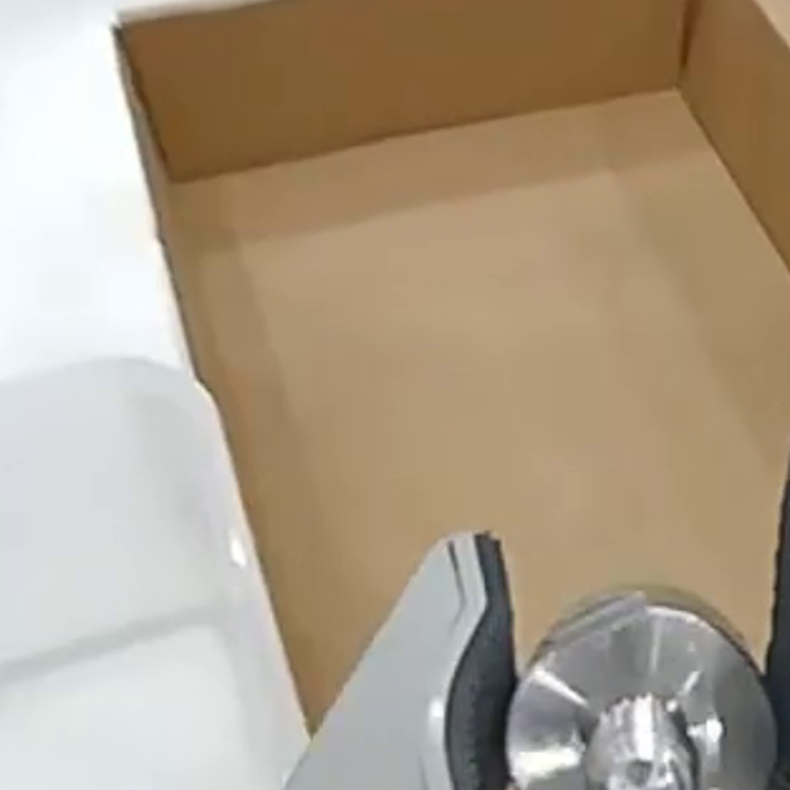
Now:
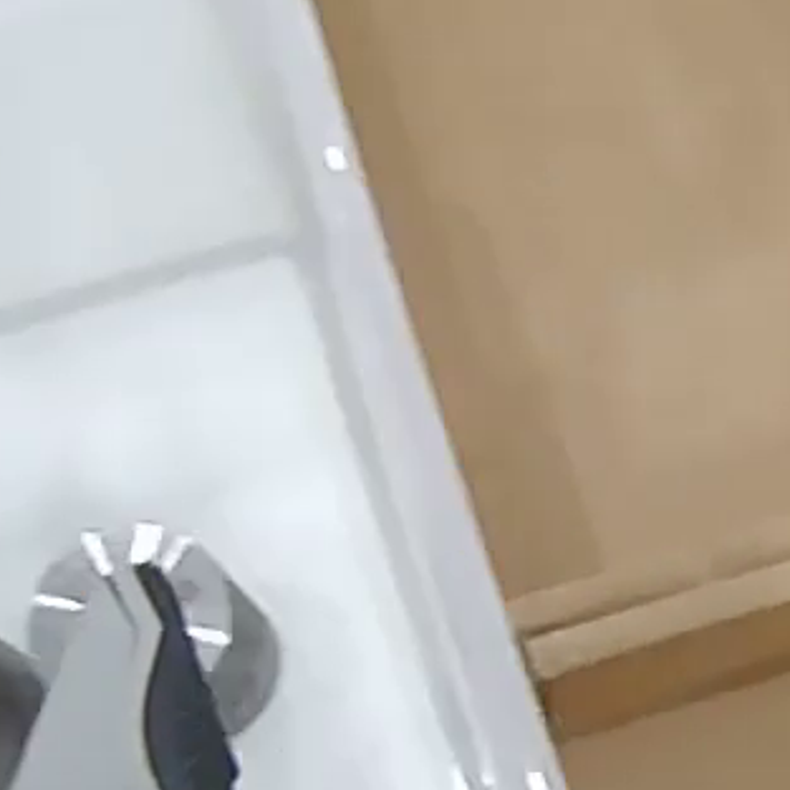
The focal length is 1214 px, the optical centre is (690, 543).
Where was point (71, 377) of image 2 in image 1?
[7, 743]
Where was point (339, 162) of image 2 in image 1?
[239, 551]
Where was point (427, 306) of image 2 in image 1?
[336, 663]
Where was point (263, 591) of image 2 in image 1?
out of view
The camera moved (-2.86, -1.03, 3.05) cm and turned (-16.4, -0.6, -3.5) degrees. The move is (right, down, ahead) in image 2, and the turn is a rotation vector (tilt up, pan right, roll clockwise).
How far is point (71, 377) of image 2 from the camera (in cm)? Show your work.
Same point in image 1: (7, 743)
Lens distortion: small
Corrected for the turn = (7, 743) rotated by (16.4, 0.6, 3.5) degrees = (24, 351)
Disparity in x = 24 − 71 = -47 px
Pixels from centre = 24 − 690 = -666 px
Depth = (focal length × move right − pixels from centre × move ahead) / disparity = (1214 × (-2.86) − (-666) × 3.05) / (-47) = (-3472.04 − (-2031.3)) / (-47) = -1440.74 / (-47) = 30.7 cm
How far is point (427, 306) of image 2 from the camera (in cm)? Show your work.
Same point in image 1: (336, 663)
Lens distortion: small
Corrected for the turn = (336, 663) rotated by (16.4, 0.6, 3.5) degrees = (348, 291)
Disparity in x = 348 − 427 = -79 px
Pixels from centre = 348 − 690 = -342 px
Depth = (focal length × move right − pixels from centre × move ahead) / disparity = (1214 × (-2.86) − (-342) × 3.05) / (-79) = (-3472.04 − (-1043.1)) / (-79) = -2428.94 / (-79) = 30.7 cm
